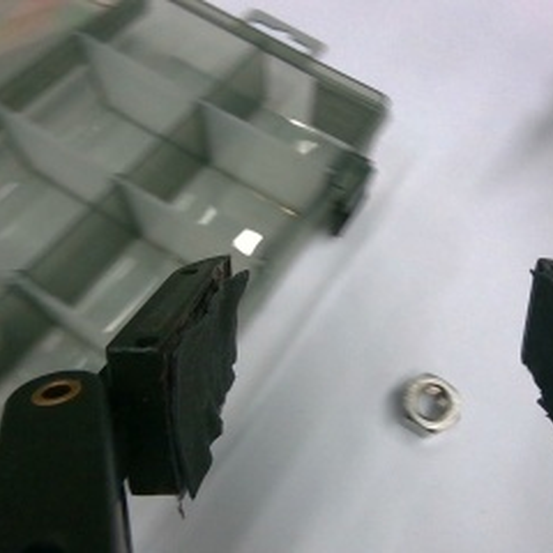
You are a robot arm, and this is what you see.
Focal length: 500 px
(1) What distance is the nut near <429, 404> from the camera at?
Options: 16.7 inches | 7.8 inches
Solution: 7.8 inches
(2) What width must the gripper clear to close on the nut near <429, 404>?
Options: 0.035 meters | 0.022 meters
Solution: 0.022 meters
